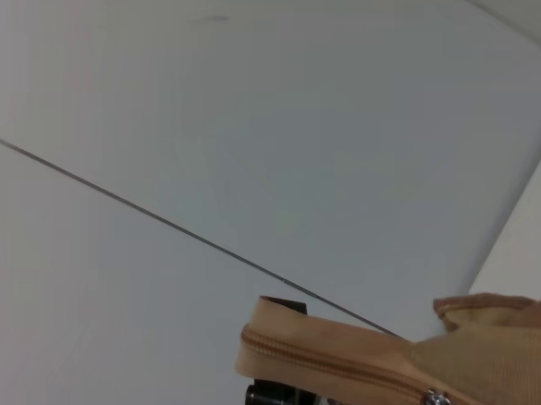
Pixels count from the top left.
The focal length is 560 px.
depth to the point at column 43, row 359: 27 in.
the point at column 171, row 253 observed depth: 26 in.
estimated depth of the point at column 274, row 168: 26 in.
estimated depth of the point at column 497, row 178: 27 in.
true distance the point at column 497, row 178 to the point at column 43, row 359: 23 in.
